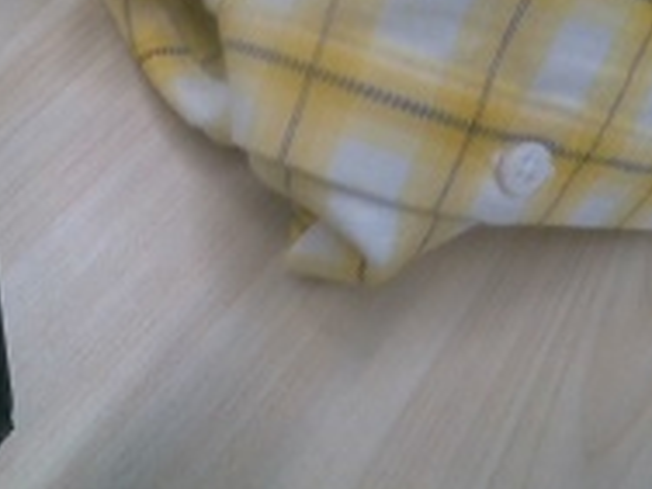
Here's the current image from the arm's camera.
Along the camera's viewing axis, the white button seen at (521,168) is 5.4 in out.
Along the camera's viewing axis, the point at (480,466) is 6.2 in out.
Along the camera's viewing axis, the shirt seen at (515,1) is 4.7 in out.
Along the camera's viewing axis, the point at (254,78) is 5.1 in out.
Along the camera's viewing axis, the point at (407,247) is 5.3 in out.
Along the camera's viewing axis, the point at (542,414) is 6.5 in out.
